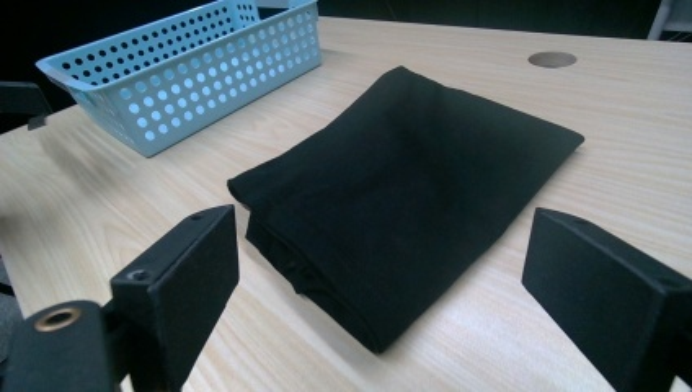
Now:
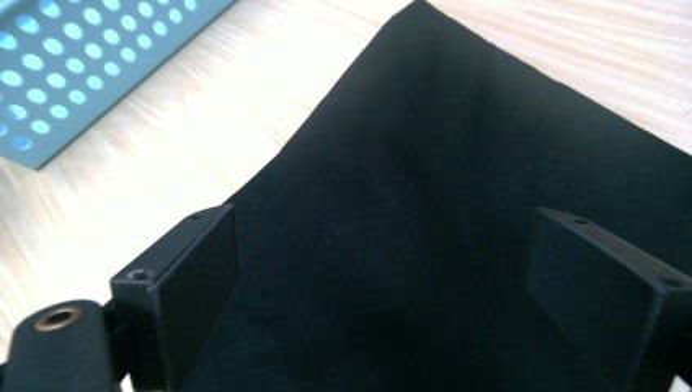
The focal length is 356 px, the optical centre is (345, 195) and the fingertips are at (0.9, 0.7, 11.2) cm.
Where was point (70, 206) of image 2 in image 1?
[175, 172]
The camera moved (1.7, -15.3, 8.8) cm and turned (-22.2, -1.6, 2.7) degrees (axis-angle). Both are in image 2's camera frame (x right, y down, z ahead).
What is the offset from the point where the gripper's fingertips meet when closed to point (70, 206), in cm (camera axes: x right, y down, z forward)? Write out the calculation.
Same point in image 1: (175, 172)
Lens distortion: small
With the camera's turn undone = (175, 172) rotated by (22.2, 1.6, -2.7) degrees = (166, 33)
Shift in y = 33 − 206 = -173 px
Pixels from centre = 33 − 195 = -162 px
Depth = (focal length × move down − pixels from centre × move ahead) / shift = (356 × (-15.3) − (-162) × 8.8) / (-173) = (-5446.8 − (-1425.6)) / (-173) = -4021.2 / (-173) = 23.2 cm
Right of the camera ≈ -18.1 cm
Down from the camera ≈ 0.7 cm
From the fingertips = (right, down, depth) − fingertips = (-18.1, 0.7, 23.2) − (0.9, 0.7, 11.2) = (-19.0, 0.0, 12.0) cm
Would closing now pinch that exact spot? no
